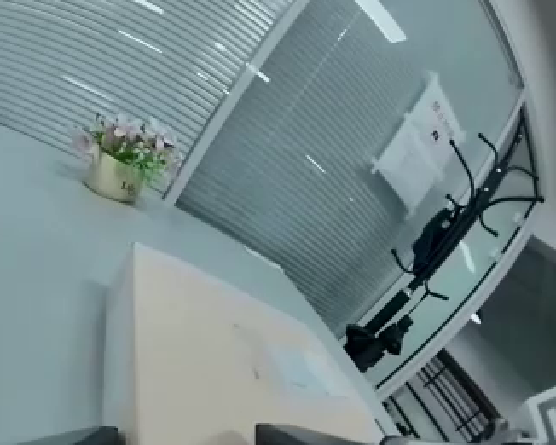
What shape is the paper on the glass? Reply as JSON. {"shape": "rectangle"}
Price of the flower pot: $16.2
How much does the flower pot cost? The flower pot costs $16.2.
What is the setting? An office with glass partitions
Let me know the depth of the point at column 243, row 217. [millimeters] 873
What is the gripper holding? The gripper doesn't appear to be holding anything.
